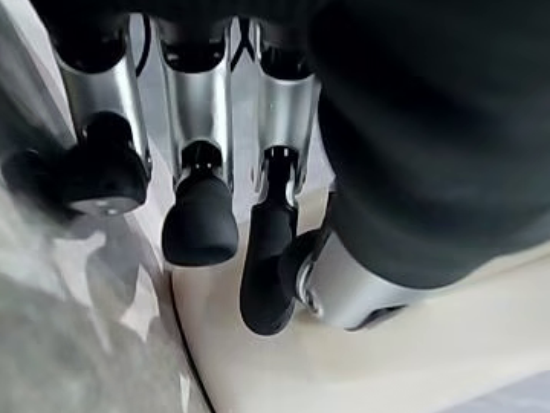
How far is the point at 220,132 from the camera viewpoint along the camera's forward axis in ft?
0.475

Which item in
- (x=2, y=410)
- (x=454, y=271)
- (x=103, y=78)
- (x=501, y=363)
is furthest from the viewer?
(x=501, y=363)

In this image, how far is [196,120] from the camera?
0.138 metres

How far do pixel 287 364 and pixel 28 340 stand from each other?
0.324 feet

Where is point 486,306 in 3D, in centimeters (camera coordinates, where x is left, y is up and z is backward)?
(-6.5, -3.1, -14.6)

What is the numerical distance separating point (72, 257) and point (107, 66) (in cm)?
4.2

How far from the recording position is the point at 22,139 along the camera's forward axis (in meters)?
0.103

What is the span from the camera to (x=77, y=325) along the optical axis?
9.0 centimetres

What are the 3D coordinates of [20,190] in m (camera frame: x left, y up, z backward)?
(0.049, 0.003, -0.092)

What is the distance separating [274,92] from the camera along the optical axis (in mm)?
130

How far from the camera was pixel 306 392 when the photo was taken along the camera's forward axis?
6.02 inches

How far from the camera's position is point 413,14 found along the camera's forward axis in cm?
5.6

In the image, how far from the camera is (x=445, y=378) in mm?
150

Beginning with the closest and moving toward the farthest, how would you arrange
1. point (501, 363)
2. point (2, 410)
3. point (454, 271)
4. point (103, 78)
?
1. point (2, 410)
2. point (454, 271)
3. point (103, 78)
4. point (501, 363)

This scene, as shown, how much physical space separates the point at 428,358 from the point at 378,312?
57 millimetres

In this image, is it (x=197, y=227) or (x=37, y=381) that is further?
(x=197, y=227)

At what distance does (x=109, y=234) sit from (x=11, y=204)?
0.049 m

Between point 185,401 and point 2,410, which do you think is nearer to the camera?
point 2,410

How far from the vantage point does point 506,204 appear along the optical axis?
0.066 metres

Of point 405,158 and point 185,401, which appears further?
point 185,401

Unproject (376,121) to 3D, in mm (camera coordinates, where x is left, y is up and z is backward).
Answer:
(-13, 11, -64)
